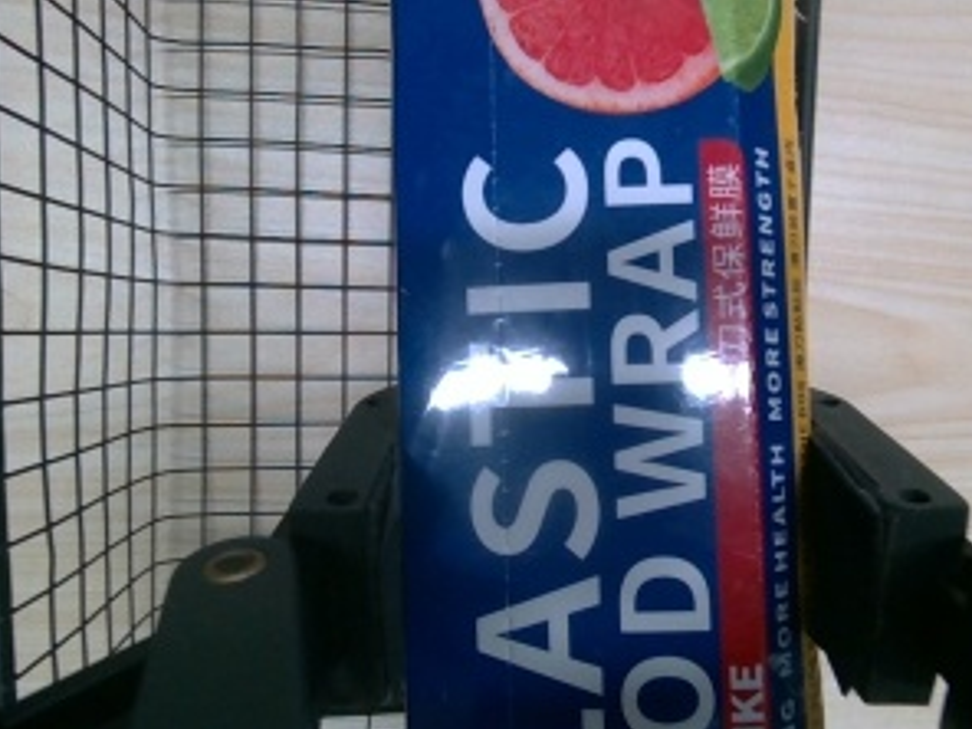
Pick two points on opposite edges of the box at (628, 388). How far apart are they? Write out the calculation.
True size ≈ 4.2 cm
Endpoints: (403, 394), (803, 384)
Size in the image = √((803 − 403)² + (394 − 384)²) = 400 px
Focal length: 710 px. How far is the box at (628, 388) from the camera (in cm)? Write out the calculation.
Distance = focal length × true size ÷ size in the image = 710 × 4.2 ÷ 400 = 7.5 cm
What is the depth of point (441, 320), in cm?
7.4
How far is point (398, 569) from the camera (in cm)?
7.4
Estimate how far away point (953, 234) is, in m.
0.225
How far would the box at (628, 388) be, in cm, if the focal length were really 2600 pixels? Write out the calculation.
Distance = focal length × true size ÷ size in the image = 2600 × 4.2 ÷ 400 = 27.3 cm
